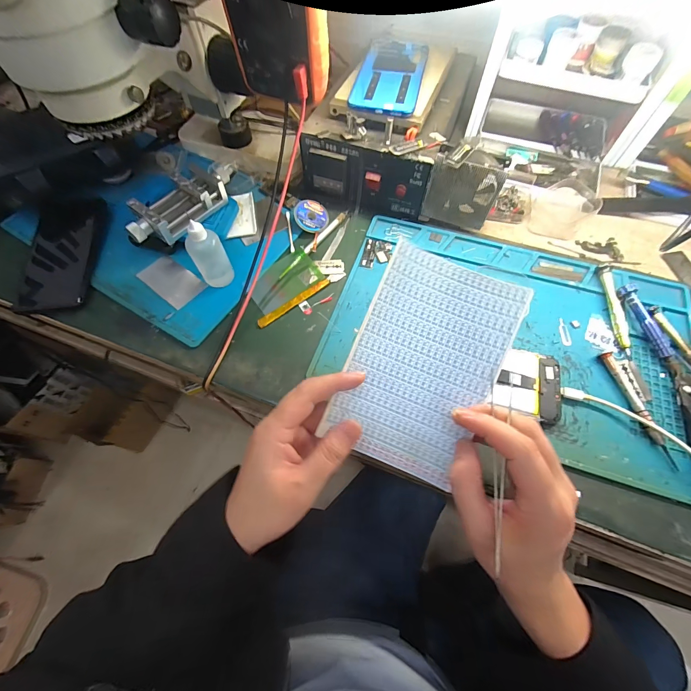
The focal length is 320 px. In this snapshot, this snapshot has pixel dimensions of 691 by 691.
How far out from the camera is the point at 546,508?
0.195 metres

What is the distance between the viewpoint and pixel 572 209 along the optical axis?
1.402 ft

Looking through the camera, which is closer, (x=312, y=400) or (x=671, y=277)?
(x=312, y=400)

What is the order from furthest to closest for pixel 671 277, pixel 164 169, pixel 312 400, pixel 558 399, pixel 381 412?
1. pixel 164 169
2. pixel 671 277
3. pixel 558 399
4. pixel 381 412
5. pixel 312 400

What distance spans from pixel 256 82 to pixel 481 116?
1.107ft

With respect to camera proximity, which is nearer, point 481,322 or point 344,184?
point 481,322

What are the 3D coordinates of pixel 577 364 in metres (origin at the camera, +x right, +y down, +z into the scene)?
(0.240, 0.020, 0.333)

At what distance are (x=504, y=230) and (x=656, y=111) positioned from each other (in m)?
0.237

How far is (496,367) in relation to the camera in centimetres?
24.8

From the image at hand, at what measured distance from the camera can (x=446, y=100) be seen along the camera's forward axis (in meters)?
0.407

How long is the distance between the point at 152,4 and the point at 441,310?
31.3 centimetres

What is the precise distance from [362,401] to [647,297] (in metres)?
0.356

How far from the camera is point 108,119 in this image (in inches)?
11.22

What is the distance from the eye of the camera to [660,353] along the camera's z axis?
1.083 feet

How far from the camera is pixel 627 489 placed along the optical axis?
0.278m

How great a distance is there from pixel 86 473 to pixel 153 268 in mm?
915

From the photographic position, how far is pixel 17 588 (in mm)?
866

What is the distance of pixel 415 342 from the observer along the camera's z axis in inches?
10.26

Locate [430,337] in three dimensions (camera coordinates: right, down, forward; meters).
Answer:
(0.069, -0.007, 0.260)

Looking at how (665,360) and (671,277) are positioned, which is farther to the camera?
(671,277)

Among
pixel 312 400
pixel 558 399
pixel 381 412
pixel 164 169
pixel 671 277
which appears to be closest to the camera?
pixel 312 400

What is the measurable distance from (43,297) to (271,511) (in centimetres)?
35.4

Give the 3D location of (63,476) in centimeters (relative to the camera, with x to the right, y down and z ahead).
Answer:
(-84.8, 39.3, 96.7)
